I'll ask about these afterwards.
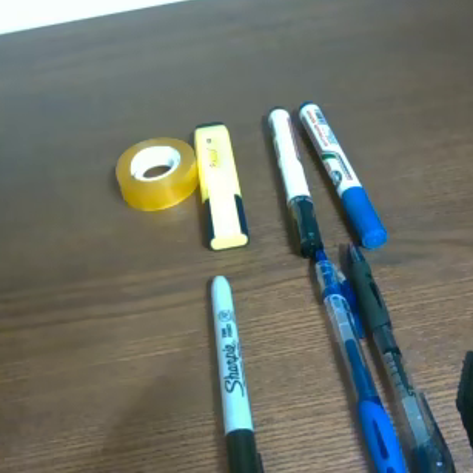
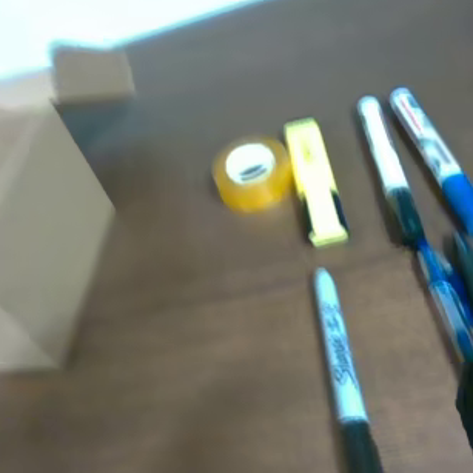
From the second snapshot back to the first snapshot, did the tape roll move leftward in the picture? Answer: yes
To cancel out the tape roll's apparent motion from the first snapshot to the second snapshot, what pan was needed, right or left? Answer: right
